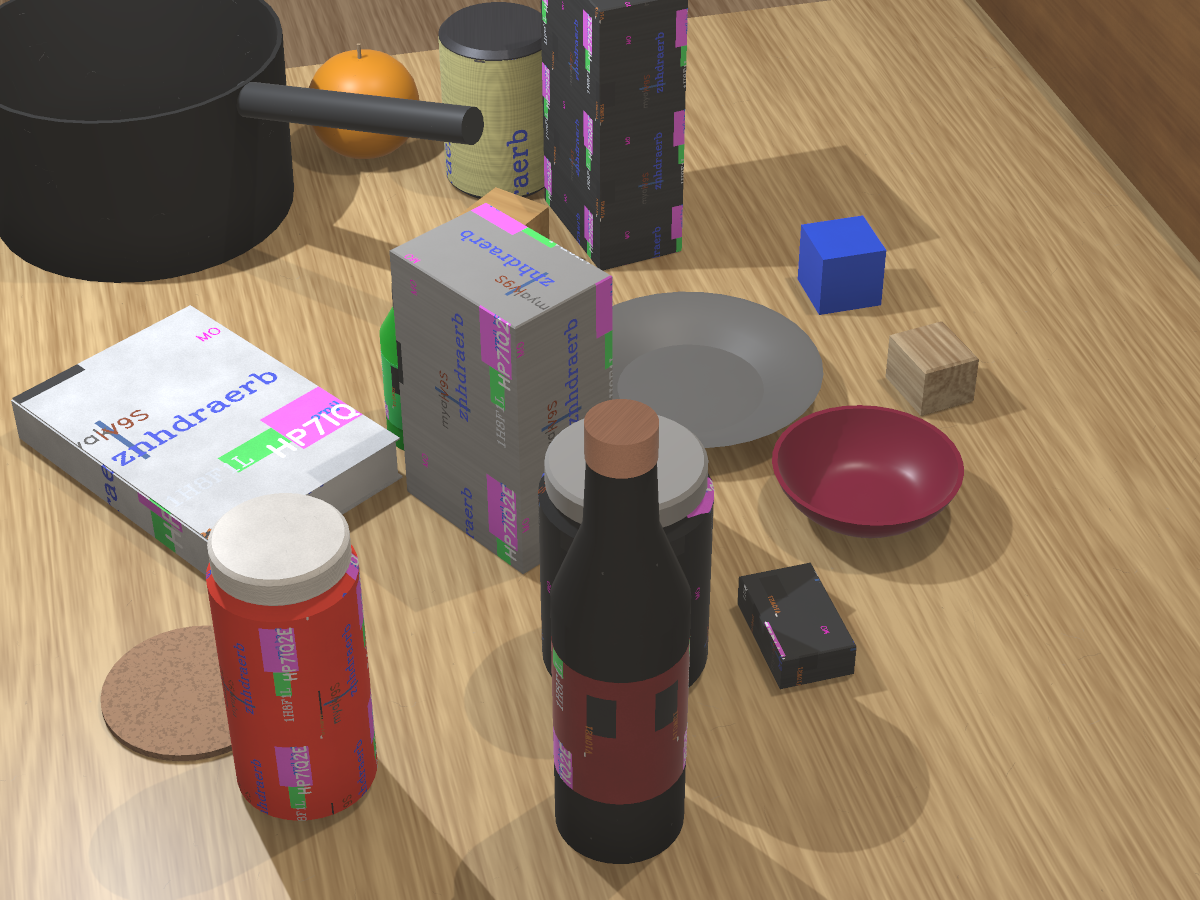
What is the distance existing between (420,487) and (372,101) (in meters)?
0.24

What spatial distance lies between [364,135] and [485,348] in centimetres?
40.6

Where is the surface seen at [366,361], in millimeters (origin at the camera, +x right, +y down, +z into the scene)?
(-138, -52, 1290)

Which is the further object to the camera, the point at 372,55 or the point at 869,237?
the point at 372,55

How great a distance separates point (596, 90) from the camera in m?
1.29

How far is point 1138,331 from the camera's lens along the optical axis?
4.306 feet

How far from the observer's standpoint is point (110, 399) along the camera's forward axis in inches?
47.86

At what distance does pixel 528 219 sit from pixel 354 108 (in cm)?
13.3

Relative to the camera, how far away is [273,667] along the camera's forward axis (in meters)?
0.94

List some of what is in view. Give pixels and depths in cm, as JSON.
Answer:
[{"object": "box", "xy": [796, 625], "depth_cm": 108.2}, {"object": "plate", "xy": [714, 364], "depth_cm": 128.0}]

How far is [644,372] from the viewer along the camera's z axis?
4.181 ft

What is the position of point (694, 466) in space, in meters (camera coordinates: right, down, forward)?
(0.044, 0.008, 1.008)

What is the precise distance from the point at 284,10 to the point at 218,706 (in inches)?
82.50

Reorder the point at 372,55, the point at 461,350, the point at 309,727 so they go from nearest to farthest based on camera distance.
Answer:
1. the point at 309,727
2. the point at 461,350
3. the point at 372,55

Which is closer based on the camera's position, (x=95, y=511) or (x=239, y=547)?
(x=239, y=547)

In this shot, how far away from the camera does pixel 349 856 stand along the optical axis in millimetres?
993

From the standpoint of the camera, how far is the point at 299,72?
1564 mm

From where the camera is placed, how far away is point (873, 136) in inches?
58.75
